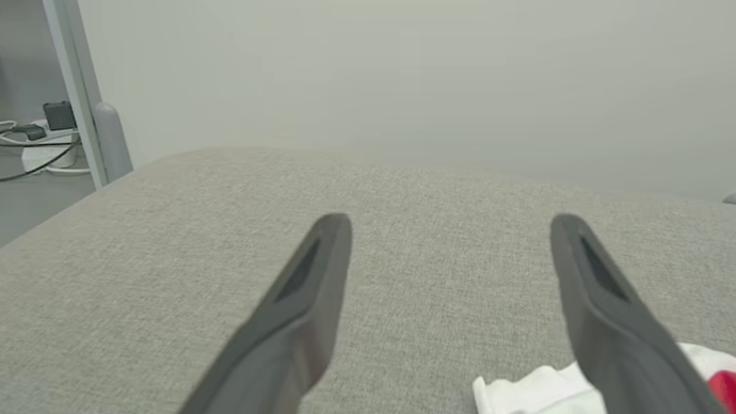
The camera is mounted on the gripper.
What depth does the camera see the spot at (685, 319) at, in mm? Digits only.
247
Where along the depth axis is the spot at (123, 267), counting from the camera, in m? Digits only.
0.329
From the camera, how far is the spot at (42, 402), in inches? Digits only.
9.6
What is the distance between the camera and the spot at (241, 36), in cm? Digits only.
76.0
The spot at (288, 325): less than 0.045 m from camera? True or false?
False.
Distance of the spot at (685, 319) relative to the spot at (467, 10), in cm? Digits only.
48.5
